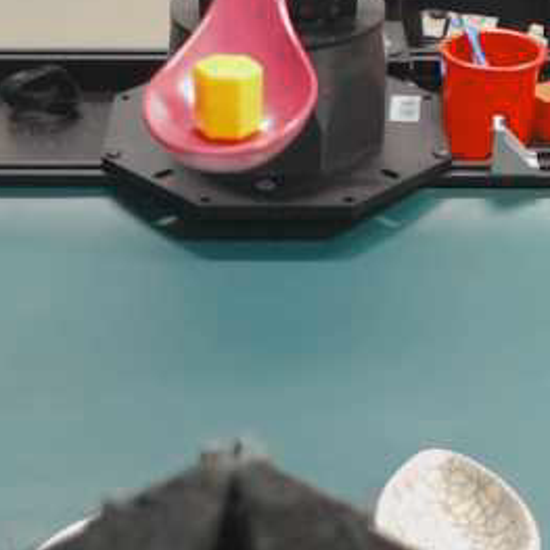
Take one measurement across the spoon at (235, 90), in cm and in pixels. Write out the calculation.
Real span ≈ 9.6 cm
Edges: (191, 166), (286, 4)
Span in pixels = √((286 - 191)² + (166 - 4)²) = 188 px
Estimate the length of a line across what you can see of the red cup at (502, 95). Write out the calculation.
Real span ≈ 5.2 cm
Edges: (444, 95), (534, 95)
Span in pixels = 534 - 444 = 90 px
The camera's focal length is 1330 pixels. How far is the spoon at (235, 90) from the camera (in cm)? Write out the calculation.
Depth = focal length × real span / span in pixels = 1330 × 9.6 / 188 = 67.9 cm
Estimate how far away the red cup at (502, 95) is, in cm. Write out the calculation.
Depth = focal length × real span / span in pixels = 1330 × 5.2 / 90 = 76.8 cm
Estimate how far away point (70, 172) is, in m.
0.76
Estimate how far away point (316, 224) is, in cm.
71.3
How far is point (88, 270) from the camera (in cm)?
69.2
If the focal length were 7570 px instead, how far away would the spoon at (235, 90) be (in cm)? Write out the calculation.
Depth = focal length × real span / span in pixels = 7570 × 9.6 / 188 = 386.6 cm
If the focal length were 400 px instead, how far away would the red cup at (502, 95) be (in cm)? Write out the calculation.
Depth = focal length × real span / span in pixels = 400 × 5.2 / 90 = 23.1 cm
